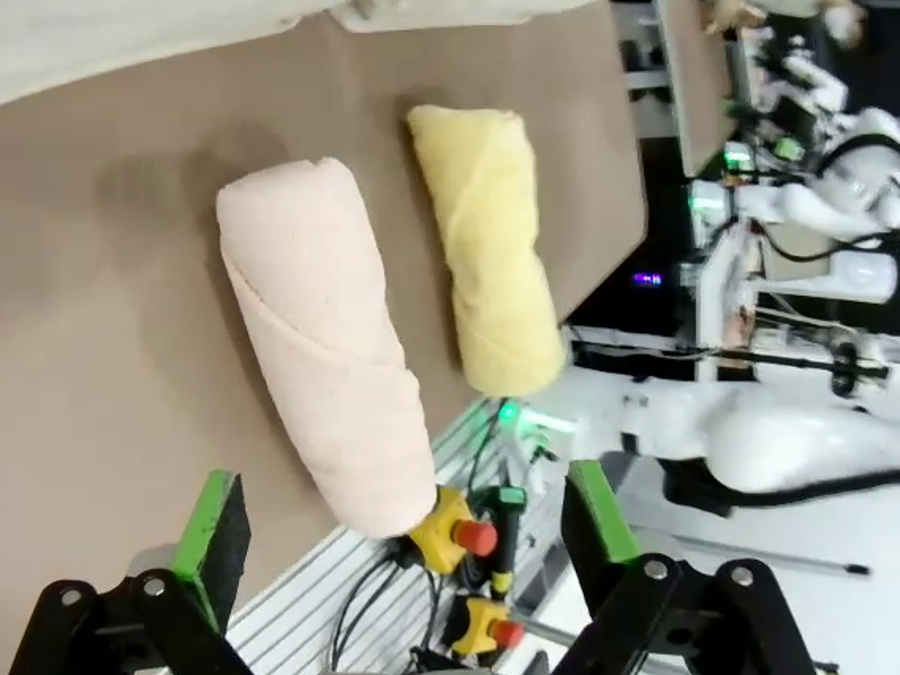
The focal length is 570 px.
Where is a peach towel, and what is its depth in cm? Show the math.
Pixel: (328, 343)
Edges: (263, 374), (395, 333)
Size in pixels = √((395 - 263)² + (374 - 333)²) = 138 px
True size ≈ 7.1 cm
Depth = focal length · true size / size in pixels = 570 · 7.1 / 138 = 29.3 cm
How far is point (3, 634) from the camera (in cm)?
20.8
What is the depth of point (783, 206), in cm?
141.5
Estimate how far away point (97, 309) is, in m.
0.25
